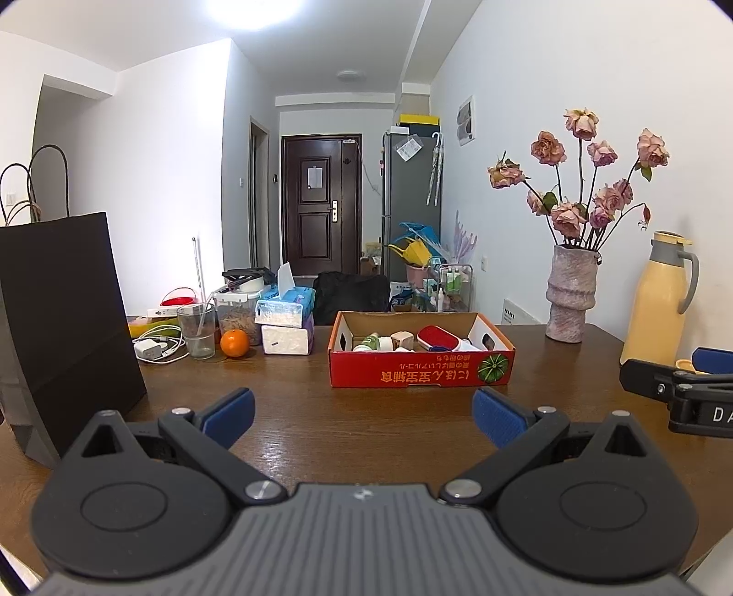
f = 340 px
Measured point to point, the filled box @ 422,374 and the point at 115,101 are 3.75 m apart.
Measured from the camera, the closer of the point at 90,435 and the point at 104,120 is the point at 90,435.
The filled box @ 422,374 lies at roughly 0.57 m from the camera.
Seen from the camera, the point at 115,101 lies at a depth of 2.25 m.
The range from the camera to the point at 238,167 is 3.02 m.
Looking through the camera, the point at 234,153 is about 2.85 m away.
